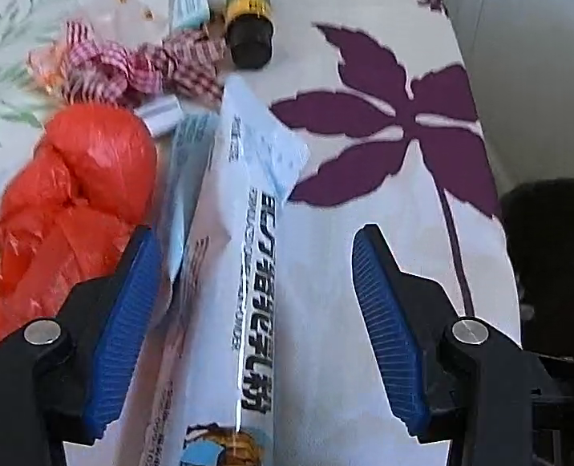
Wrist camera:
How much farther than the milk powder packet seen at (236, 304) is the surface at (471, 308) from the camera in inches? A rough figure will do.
About 1 in.
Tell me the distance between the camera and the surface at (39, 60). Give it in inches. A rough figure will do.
About 8 in.
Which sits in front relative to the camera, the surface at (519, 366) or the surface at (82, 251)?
The surface at (519, 366).
